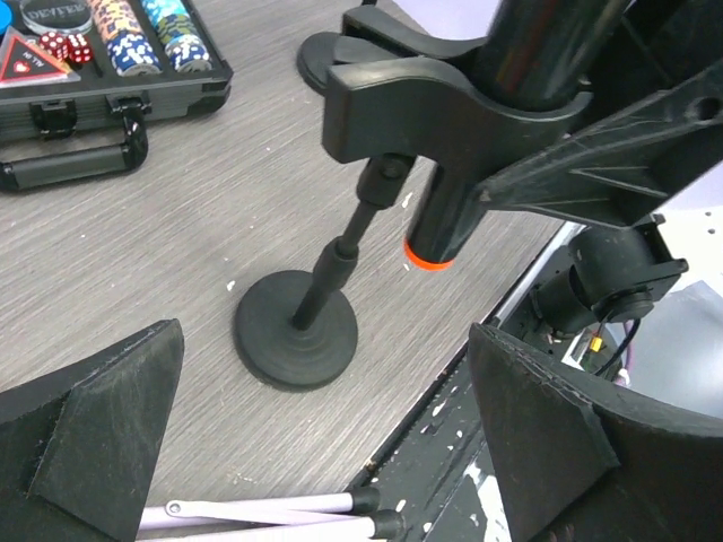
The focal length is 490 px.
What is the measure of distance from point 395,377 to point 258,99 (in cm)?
34.4

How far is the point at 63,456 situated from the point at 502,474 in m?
0.097

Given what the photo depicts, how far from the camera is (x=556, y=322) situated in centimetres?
52.6

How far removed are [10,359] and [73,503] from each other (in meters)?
0.328

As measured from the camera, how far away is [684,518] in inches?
2.48

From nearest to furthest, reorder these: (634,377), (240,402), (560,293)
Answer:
1. (240,402)
2. (560,293)
3. (634,377)

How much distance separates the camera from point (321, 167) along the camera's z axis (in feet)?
1.763

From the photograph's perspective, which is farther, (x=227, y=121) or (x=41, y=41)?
(x=227, y=121)

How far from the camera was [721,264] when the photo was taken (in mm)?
425

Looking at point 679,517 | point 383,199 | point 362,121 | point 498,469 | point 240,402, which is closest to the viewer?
point 679,517

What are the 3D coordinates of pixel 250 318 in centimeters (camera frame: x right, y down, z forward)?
(-9.4, 4.0, 40.7)

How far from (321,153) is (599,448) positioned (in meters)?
0.504

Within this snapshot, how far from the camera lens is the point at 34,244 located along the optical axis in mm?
383

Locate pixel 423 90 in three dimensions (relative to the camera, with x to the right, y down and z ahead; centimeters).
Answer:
(2.2, -6.5, 17.8)

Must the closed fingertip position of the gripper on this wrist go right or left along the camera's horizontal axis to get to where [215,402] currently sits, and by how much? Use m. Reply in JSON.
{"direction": "left", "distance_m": 0.104}

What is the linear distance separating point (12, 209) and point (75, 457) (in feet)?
1.304

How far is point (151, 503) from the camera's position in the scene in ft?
1.093

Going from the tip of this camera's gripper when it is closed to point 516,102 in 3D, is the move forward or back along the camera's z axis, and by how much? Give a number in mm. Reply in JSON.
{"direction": "forward", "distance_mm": 28}

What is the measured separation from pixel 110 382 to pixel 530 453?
0.089m

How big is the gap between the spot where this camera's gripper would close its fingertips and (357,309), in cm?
32.2

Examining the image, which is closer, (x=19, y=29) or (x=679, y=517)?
(x=679, y=517)

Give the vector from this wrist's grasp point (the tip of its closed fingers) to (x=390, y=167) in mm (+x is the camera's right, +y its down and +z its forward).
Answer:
(25, -66, 74)

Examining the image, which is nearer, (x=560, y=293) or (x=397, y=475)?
(x=397, y=475)

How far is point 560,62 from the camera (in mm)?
163

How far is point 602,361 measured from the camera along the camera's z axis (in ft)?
1.824

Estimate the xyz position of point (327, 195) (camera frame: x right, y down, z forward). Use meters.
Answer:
(-0.038, -0.080, 0.523)

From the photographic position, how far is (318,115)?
22.57 inches
